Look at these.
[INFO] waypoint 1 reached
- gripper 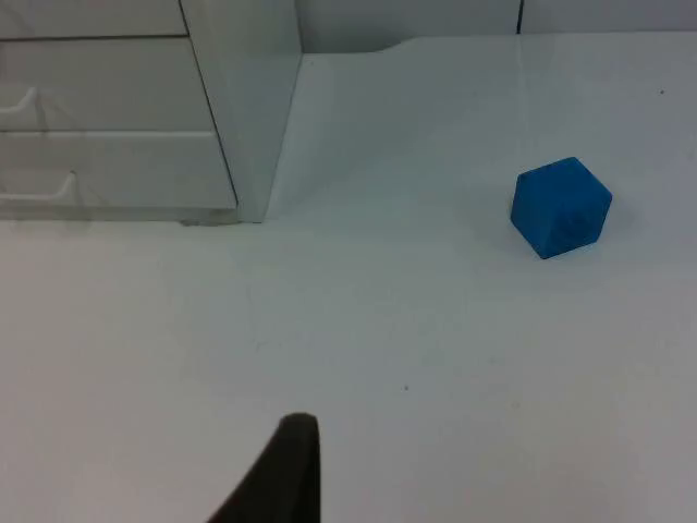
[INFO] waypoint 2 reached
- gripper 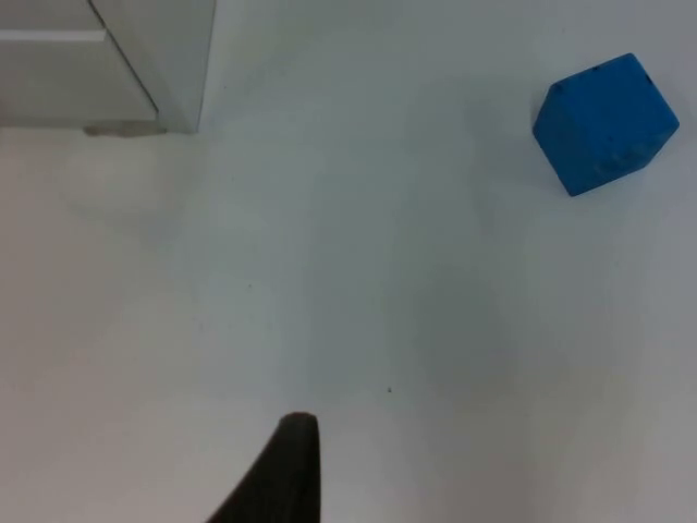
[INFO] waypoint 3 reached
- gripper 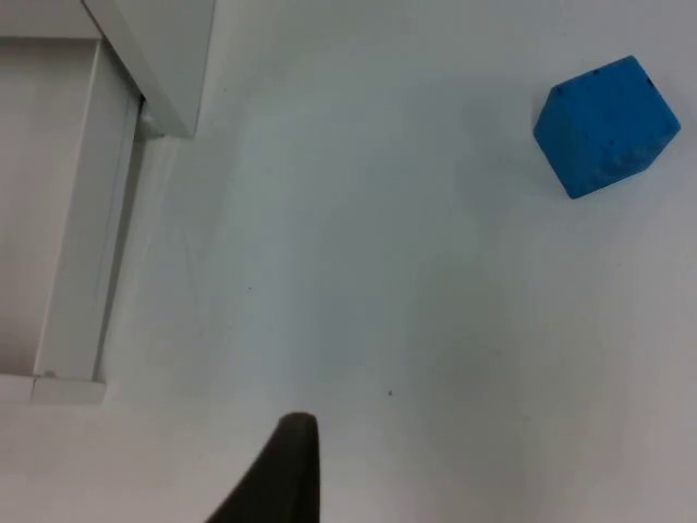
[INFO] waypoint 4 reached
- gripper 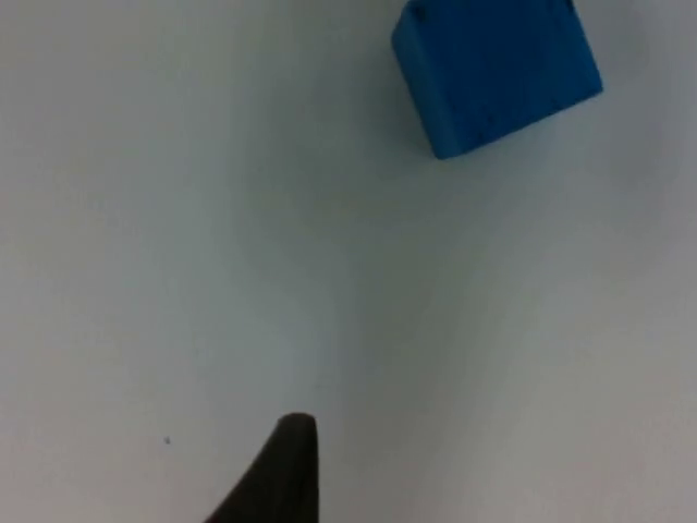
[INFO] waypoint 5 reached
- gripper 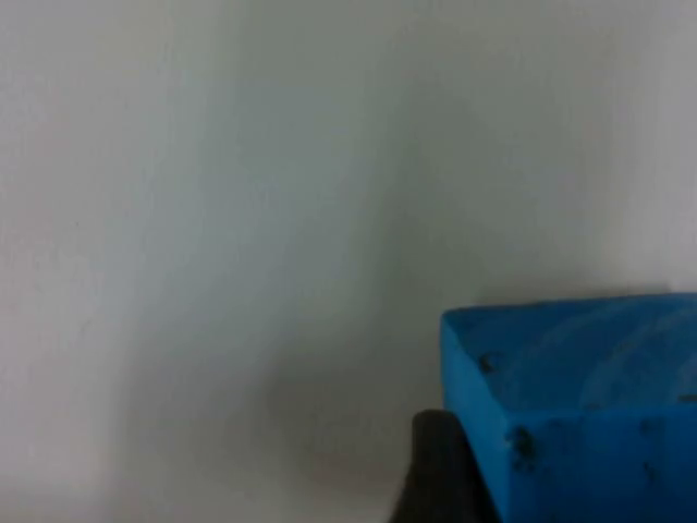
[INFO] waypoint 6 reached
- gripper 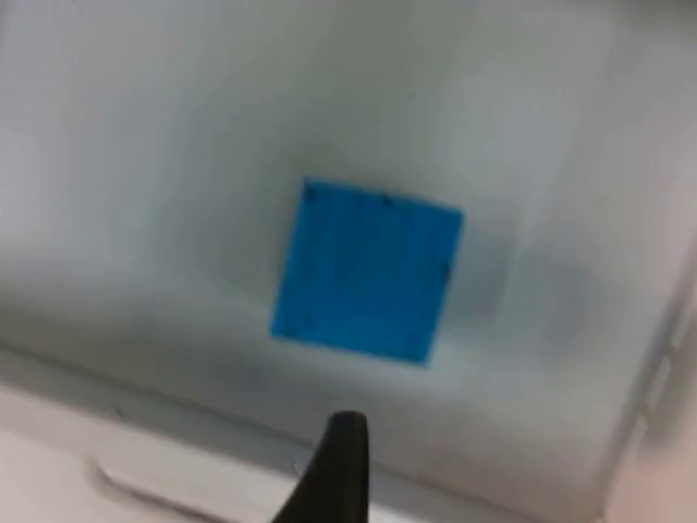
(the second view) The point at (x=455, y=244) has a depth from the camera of 38.7 cm.
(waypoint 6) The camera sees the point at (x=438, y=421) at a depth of 25.7 cm.
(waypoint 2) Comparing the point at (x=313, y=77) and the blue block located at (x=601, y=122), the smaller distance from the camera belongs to the blue block located at (x=601, y=122).
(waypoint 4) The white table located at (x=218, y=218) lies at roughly 26.4 cm from the camera.
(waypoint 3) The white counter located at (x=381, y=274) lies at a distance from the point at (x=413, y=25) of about 17.3 cm.
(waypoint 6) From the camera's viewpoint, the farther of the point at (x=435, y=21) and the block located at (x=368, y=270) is the point at (x=435, y=21).
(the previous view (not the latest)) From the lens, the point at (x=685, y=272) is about 14.4 cm away.
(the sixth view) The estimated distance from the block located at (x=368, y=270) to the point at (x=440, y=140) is 9.3 cm.
